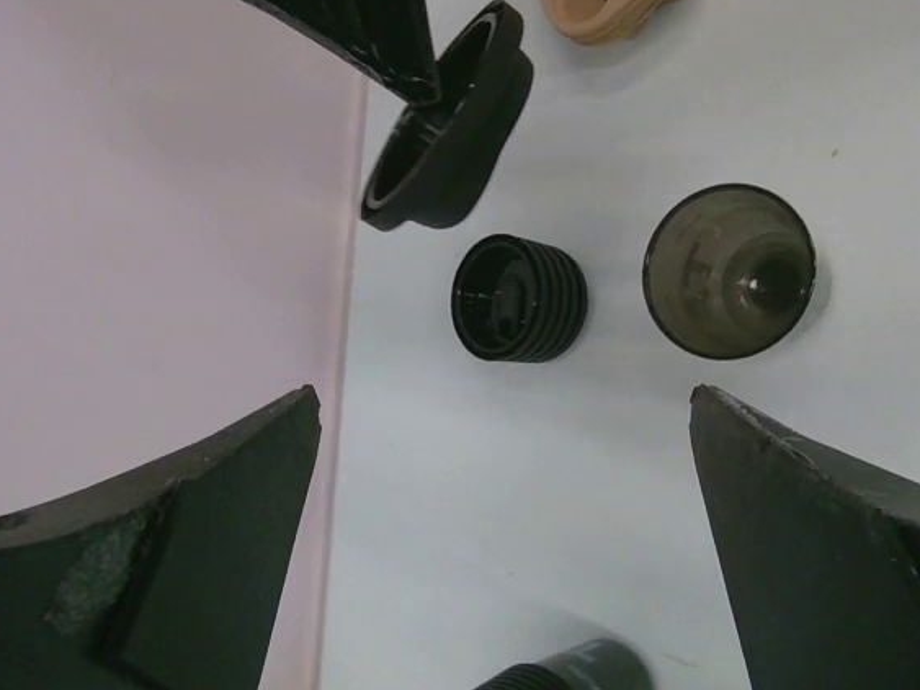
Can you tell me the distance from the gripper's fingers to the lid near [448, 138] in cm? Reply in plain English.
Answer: It measures 8.9 cm.
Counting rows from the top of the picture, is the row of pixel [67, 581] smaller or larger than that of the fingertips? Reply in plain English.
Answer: The row number is larger for pixel [67, 581].
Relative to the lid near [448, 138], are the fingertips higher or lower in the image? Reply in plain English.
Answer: The fingertips are lower in the image.
